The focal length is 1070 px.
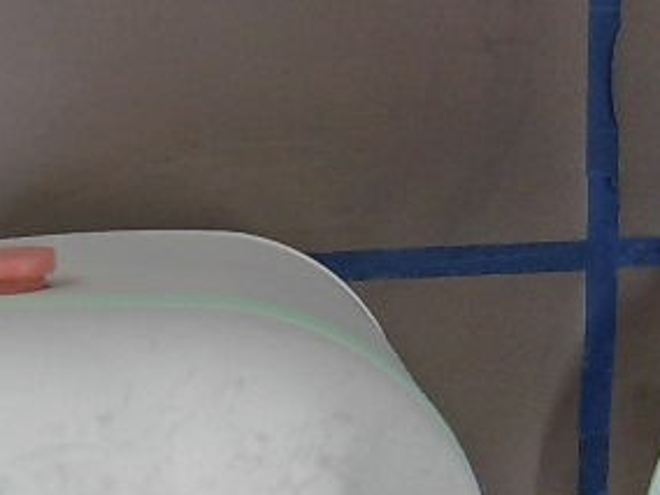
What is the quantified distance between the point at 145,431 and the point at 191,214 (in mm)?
177

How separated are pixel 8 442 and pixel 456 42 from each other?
0.710 feet

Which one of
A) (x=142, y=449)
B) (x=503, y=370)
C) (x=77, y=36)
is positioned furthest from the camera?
(x=503, y=370)

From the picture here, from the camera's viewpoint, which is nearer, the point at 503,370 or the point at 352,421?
the point at 352,421

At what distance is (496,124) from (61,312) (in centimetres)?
19.4

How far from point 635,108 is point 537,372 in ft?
0.294

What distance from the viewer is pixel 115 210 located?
0.347 metres

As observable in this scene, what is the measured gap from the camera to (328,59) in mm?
344

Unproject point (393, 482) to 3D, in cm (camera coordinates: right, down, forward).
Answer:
(1.1, 4.0, 18.5)

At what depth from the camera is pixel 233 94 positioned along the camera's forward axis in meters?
0.344

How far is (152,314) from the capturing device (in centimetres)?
19.1

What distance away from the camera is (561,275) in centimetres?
35.8

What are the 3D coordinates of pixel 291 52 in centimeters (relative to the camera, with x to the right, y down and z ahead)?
(-1.2, -6.1, 34.3)

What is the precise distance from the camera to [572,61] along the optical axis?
0.348 m

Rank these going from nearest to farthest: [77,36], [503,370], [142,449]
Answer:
[142,449]
[77,36]
[503,370]

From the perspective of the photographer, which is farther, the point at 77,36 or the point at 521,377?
the point at 521,377

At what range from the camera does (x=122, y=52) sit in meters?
0.340

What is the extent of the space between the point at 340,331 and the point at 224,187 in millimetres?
155

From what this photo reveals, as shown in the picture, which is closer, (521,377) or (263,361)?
(263,361)

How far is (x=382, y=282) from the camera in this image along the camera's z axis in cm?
35.5

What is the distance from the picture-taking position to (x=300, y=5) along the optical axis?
341 mm

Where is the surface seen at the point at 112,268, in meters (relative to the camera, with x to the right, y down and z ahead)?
(-0.050, 0.005, 0.243)

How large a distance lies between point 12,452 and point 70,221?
0.590ft
